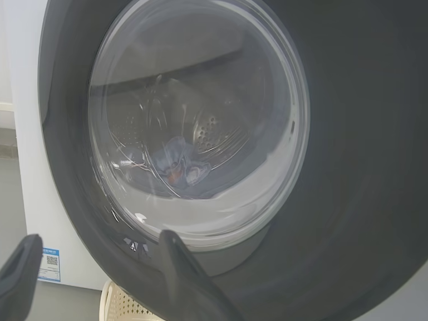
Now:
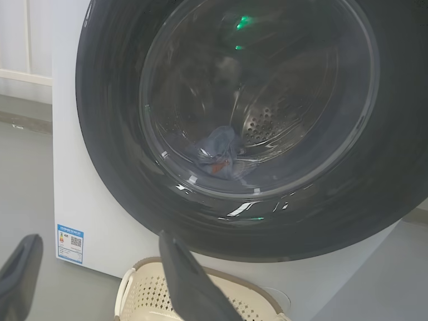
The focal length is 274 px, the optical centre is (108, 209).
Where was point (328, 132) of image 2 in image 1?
[263, 134]
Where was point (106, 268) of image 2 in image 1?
[84, 282]
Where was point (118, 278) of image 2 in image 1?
[98, 290]
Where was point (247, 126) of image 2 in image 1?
[197, 134]
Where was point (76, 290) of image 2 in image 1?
[58, 308]
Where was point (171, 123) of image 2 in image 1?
[129, 138]
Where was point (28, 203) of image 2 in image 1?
out of view
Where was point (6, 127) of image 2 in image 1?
out of view
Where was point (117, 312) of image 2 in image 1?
out of view
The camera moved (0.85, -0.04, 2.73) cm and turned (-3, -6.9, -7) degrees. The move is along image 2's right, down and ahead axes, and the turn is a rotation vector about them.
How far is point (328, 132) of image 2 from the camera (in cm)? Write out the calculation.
In image 1: (263, 134)
Lens distortion: too large to triangulate
Estimated depth ≈ 38.4 cm
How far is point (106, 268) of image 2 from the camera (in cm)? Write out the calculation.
In image 1: (84, 282)
Lens distortion: small
With the camera's turn undone = (84, 282) rotated by (3, 6.9, 7) degrees = (109, 265)
Parallax in x = 109 - 106 = 3 px, too small to triangulate
Estimated depth ≈ 70.8 cm
